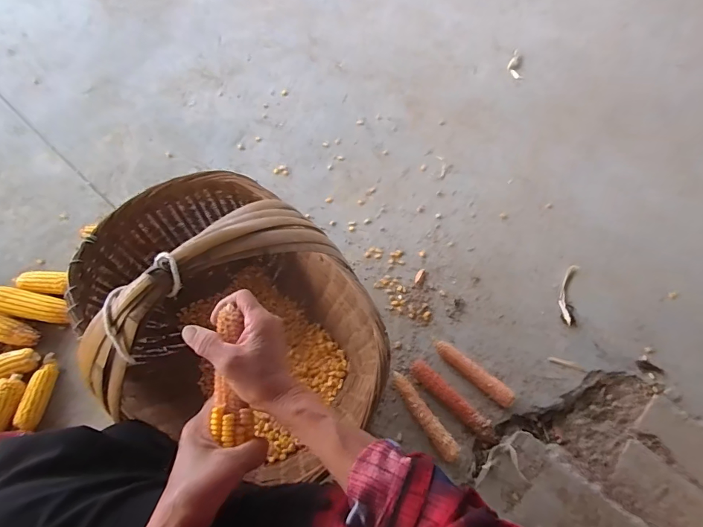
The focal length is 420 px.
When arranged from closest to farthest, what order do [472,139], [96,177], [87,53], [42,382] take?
[42,382] → [96,177] → [472,139] → [87,53]

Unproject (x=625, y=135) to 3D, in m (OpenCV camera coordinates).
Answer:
(0.763, -0.358, 1.174)

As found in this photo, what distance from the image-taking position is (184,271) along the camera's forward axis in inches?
19.13

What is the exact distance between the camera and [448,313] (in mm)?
921

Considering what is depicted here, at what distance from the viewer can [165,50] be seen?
1.264 meters

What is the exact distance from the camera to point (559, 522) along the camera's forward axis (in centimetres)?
76.1

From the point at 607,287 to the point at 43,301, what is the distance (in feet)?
3.918

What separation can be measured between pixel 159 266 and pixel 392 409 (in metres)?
0.540

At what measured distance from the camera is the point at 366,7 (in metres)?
1.399

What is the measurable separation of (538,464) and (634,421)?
245 millimetres

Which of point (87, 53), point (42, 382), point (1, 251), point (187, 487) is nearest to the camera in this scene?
point (187, 487)

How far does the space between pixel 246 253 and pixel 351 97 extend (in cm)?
82.8

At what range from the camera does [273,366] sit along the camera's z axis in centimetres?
38.1

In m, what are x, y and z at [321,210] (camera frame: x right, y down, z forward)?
(-0.074, -0.130, 1.027)

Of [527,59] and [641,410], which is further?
[527,59]

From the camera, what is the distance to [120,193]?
102.3cm

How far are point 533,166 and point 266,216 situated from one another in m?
0.844

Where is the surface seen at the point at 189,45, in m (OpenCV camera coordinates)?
(-0.493, -0.664, 1.283)

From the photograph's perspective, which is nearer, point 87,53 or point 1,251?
point 1,251

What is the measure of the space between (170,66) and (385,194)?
75.8 cm

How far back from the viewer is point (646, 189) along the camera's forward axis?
3.568 feet

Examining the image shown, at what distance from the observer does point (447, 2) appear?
1.437 m

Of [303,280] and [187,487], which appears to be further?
[303,280]
